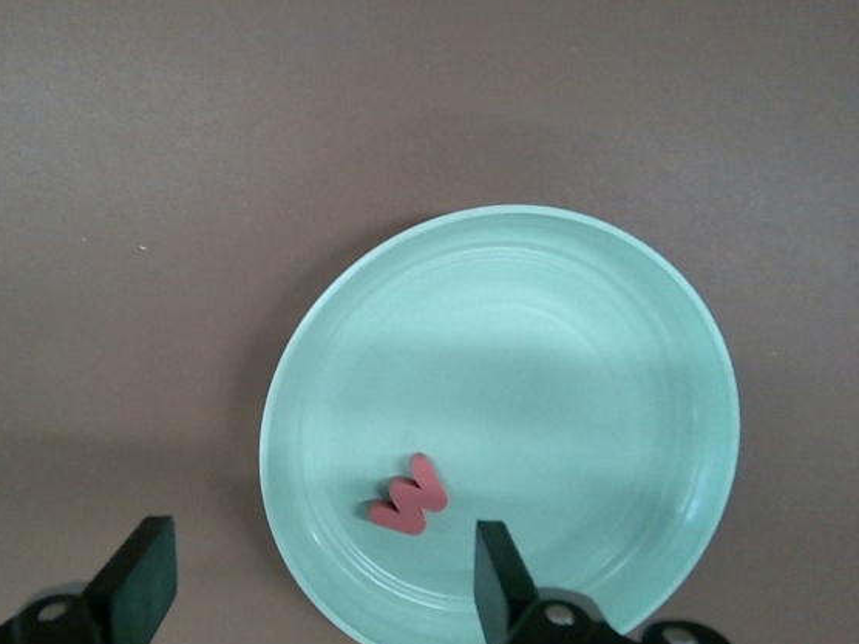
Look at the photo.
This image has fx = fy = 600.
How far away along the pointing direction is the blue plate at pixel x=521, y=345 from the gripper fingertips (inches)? 3.8 in
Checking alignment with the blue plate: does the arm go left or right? Right
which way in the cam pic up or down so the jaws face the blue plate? Up
